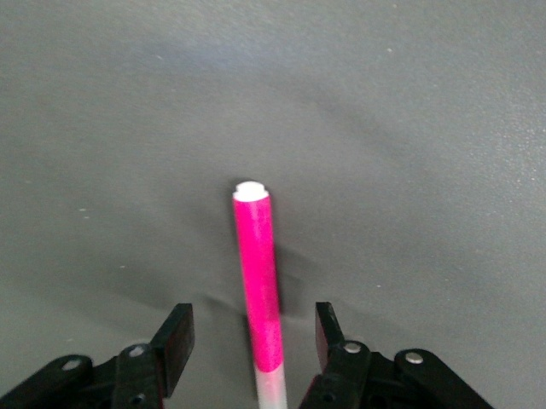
Right now, the pink marker seen at <258, 282> is 34 mm from the gripper tips.
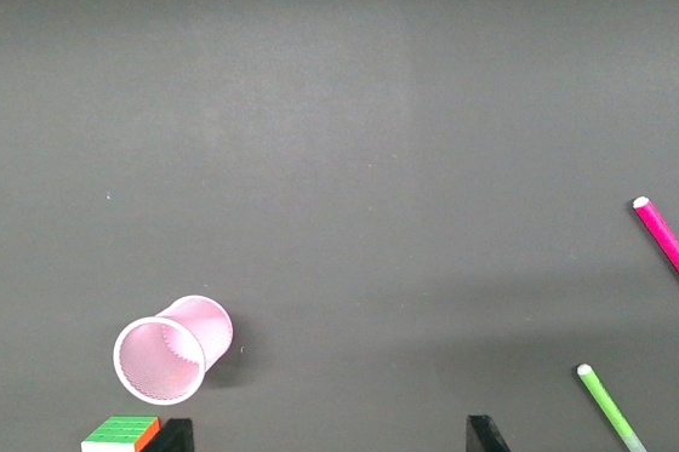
Right now, the pink cup seen at <195, 336> is 328 mm from the gripper tips.
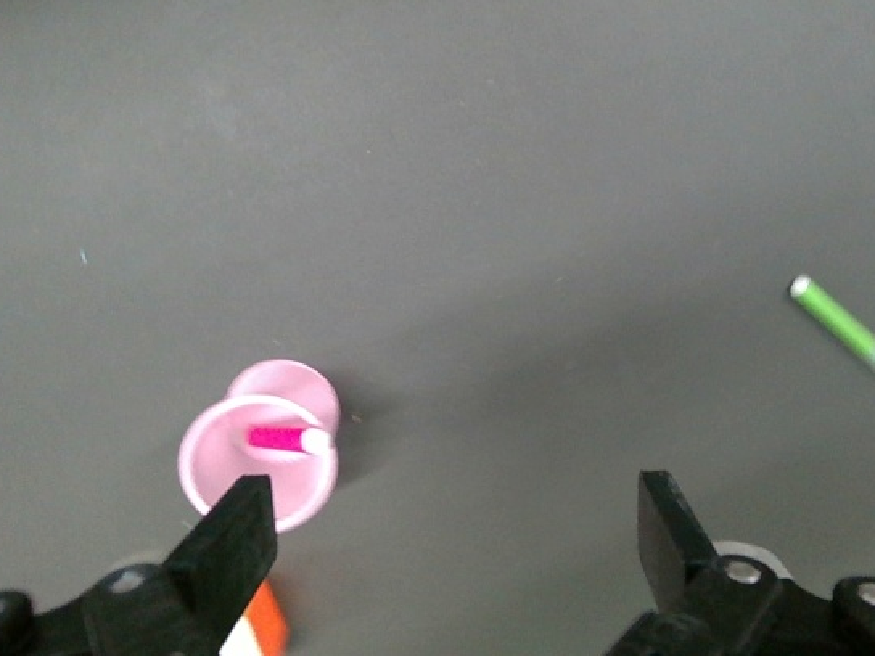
Right now, the pink cup seen at <253, 462> is 327 mm from the gripper tips.
